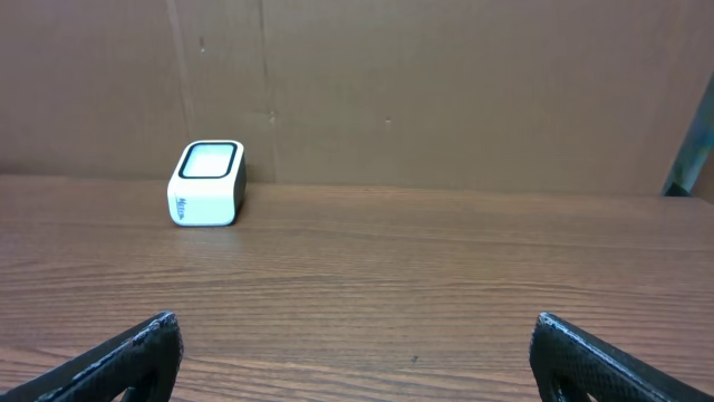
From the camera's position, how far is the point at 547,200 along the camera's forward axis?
1.996 ft

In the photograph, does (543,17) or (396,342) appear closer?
(396,342)

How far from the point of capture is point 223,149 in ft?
1.81

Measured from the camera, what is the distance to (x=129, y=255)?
1.462ft

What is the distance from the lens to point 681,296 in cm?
39.3

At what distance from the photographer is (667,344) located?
1.089 ft

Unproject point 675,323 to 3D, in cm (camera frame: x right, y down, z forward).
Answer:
(31.9, 12.3, 35.6)

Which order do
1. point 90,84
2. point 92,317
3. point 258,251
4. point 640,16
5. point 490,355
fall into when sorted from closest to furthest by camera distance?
1. point 490,355
2. point 92,317
3. point 258,251
4. point 640,16
5. point 90,84

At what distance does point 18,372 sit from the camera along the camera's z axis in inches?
11.53

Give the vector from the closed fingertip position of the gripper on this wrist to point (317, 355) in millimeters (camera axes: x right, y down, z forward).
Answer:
(-31, 101, 220)

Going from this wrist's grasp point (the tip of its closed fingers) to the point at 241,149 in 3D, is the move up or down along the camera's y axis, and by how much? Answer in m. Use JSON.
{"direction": "up", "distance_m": 0.112}

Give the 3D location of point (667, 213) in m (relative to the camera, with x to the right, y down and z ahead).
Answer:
(0.499, 0.023, 0.569)

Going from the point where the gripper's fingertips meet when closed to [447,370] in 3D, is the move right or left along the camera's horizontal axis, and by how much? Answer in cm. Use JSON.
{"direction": "right", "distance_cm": 7.9}

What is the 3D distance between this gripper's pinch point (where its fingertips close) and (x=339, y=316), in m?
0.28

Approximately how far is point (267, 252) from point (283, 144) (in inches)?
9.31

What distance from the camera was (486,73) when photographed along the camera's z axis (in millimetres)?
558

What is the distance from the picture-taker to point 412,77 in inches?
22.33

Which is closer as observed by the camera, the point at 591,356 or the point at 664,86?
the point at 591,356

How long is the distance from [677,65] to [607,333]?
1.476 ft

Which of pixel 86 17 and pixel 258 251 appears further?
pixel 86 17

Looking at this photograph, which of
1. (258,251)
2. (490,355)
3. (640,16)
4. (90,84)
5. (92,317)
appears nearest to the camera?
(490,355)

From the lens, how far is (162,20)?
1.815 feet

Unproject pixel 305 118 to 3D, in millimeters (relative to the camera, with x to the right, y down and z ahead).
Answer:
(-81, -135, 606)

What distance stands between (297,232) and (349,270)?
11.2 cm

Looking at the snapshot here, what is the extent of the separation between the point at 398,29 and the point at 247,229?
36.8 cm

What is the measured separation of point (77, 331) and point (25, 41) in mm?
528

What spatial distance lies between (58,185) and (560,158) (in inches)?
34.36
